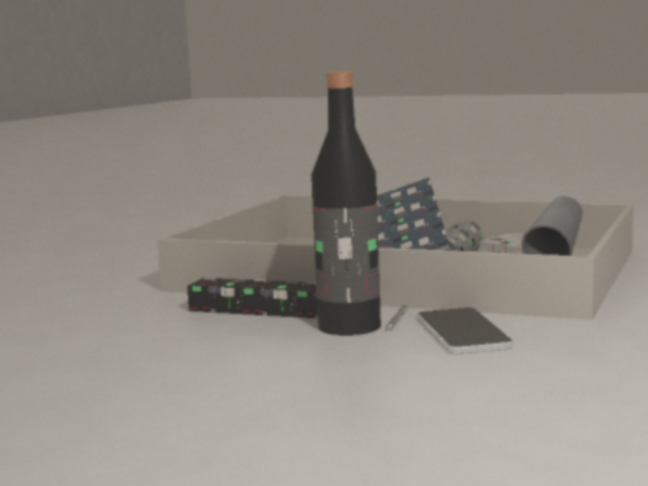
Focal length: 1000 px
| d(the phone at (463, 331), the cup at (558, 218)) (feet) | 1.0 |
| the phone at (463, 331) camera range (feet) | 3.7 |
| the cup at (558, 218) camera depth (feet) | 4.5 |
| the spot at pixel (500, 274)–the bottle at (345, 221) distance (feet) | 0.7 |
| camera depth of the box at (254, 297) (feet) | 4.1 |
